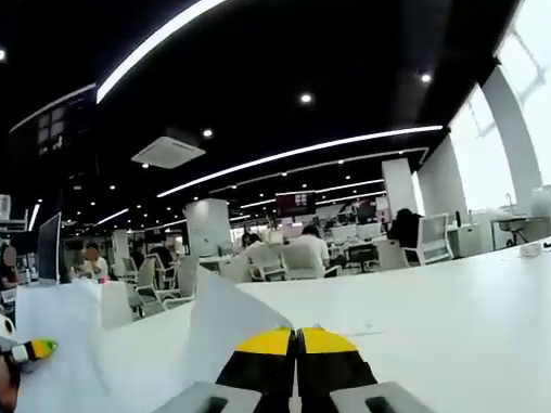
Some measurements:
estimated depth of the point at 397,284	0.7 m.
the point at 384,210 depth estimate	5.1 m.
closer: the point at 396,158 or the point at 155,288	The point at 155,288.
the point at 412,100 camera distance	2.8 m.
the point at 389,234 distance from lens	2.7 m.
